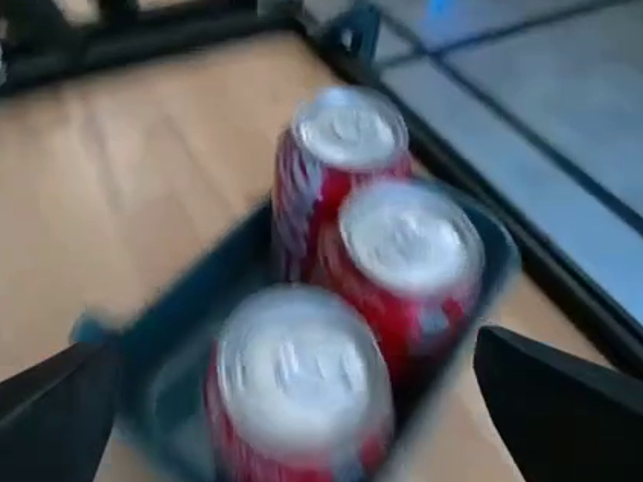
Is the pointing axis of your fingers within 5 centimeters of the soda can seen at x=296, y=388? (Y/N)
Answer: Y.
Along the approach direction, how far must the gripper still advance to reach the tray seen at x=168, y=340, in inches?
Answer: 6.2
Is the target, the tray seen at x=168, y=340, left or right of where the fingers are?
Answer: left
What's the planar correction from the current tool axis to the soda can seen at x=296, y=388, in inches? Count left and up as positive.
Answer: (-0.1, -1.3)
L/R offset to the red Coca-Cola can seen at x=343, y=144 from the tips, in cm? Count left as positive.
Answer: -3.0
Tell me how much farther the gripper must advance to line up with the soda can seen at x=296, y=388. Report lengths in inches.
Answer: 1.5
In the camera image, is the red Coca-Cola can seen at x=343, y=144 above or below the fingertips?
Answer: Above.
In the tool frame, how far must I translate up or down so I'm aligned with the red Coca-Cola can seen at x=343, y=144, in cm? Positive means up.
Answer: 3.1
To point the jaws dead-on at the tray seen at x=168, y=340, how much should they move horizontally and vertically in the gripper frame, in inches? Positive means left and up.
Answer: (2.4, -3.2)
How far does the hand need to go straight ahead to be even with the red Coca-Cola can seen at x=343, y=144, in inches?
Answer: 5.4
